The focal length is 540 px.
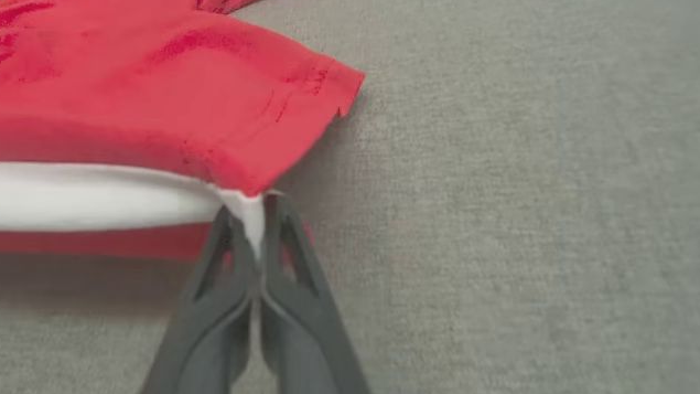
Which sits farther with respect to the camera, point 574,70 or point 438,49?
point 438,49

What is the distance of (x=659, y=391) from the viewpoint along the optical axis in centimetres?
12.2

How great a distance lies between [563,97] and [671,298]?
0.074 meters

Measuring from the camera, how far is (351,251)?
0.507ft

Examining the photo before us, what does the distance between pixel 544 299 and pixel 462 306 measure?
0.018 metres

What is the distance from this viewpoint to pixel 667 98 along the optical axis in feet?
0.584

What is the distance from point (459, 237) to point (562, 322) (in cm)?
3.2

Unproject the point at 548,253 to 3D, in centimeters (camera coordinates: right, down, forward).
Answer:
(4.8, 1.4, 14.7)

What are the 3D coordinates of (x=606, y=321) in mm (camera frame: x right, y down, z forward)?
(55, 27, 133)

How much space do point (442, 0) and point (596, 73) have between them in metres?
0.081

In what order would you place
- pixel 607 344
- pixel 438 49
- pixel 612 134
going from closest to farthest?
pixel 607 344
pixel 612 134
pixel 438 49

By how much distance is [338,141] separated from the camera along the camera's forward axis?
7.33 inches

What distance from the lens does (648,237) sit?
5.74 inches

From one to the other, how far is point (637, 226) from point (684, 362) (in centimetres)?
3.5

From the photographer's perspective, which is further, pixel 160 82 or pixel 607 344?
pixel 160 82

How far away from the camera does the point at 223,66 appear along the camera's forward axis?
0.653 feet

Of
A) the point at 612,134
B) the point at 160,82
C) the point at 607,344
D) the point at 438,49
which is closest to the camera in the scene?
the point at 607,344

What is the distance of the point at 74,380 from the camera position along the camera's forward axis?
0.453 ft

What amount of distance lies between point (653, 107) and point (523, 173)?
4.6 cm

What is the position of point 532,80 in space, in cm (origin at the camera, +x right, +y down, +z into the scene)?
(6.0, -3.9, 19.4)

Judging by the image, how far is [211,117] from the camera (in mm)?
170

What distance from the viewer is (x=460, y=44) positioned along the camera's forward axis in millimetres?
216

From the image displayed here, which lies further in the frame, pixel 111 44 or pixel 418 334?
pixel 111 44
